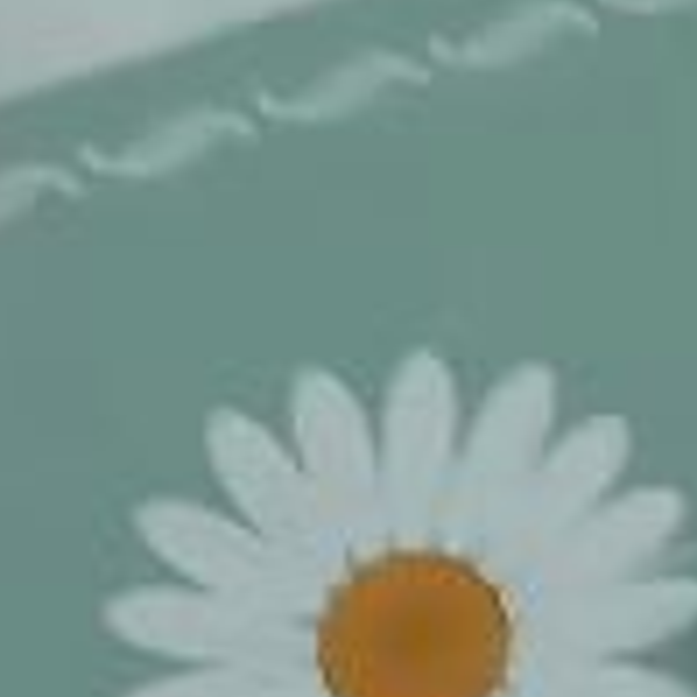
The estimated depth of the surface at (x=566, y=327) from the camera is thirty-four centimetres.
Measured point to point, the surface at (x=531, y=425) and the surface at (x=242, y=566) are seven centimetres apart.
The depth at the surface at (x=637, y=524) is thirty-four centimetres.
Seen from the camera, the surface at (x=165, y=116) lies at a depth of thirty-four centimetres.
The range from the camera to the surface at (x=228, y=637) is thirty-three centimetres.
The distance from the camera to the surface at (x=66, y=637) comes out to thirty-three centimetres.
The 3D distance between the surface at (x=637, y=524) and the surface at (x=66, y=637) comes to twelve centimetres.
